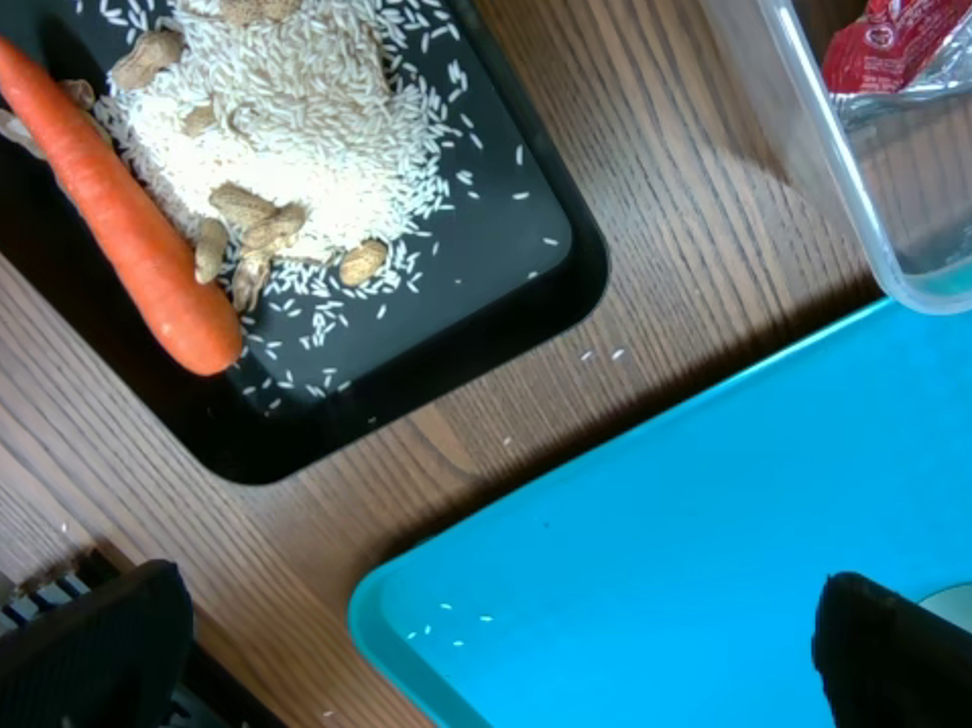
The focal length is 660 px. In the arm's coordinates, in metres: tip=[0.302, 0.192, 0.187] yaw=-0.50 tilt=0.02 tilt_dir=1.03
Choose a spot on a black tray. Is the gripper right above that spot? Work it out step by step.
Black tray: at (509, 287)
Going straight down, the gripper lands at: (503, 244)
Offset right in the image ≈ 0.002 m
Offset up in the image ≈ -0.019 m
Image right, in the arm's axes = (cos(yaw), sin(yaw)) = (cos(-0.50), sin(-0.50)) = (0.878, -0.479)
Image up, in the arm's axes = (-sin(yaw), cos(yaw)) = (0.479, 0.878)
Move = offset right * image right + offset up * image up = 0.002 * (0.878, -0.479) + (-0.019) * (0.479, 0.878) = (-0.007, -0.018) m
Target = tip + move = (0.302, 0.192) + (-0.007, -0.018) = (0.295, 0.174) m
Length of the move = sqrt((-0.007)^2 + (-0.018)^2) = 0.019 m
Lined up (within 0.02 m)? 0.019 < 0.02, so yes
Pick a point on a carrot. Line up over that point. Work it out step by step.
Carrot: at (188, 314)
Going straight down, the gripper lands at: (503, 244)
Offset right in the image ≈ -0.122 m
Offset up in the image ≈ -0.022 m
Image right, in the arm's axes = (cos(yaw), sin(yaw)) = (cos(-0.50), sin(-0.50)) = (0.878, -0.479)
Image up, in the arm's axes = (-sin(yaw), cos(yaw)) = (0.479, 0.878)
Move = offset right * image right + offset up * image up = -0.122 * (0.878, -0.479) + (-0.022) * (0.479, 0.878) = (-0.118, 0.039) m
Target = tip + move = (0.302, 0.192) + (-0.118, 0.039) = (0.184, 0.231) m
Length of the move = sqrt((-0.118)^2 + 0.039^2) = 0.124 m
Lined up before moving (within 0.02 m)? 0.124 >= 0.02, so no
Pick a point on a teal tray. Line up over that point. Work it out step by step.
Teal tray: at (920, 454)
Going straight down, the gripper lands at: (503, 244)
Offset right in the image ≈ 0.199 m
Offset up in the image ≈ -0.099 m
Image right, in the arm's axes = (cos(yaw), sin(yaw)) = (cos(-0.50), sin(-0.50)) = (0.878, -0.479)
Image up, in the arm's axes = (-sin(yaw), cos(yaw)) = (0.479, 0.878)
Move = offset right * image right + offset up * image up = 0.199 * (0.878, -0.479) + (-0.099) * (0.479, 0.878) = (0.127, -0.182) m
Target = tip + move = (0.302, 0.192) + (0.127, -0.182) = (0.429, 0.010) m
Length of the move = sqrt(0.127^2 + (-0.182)^2) = 0.222 m
Lined up before moving (within 0.02 m)? 0.222 >= 0.02, so no
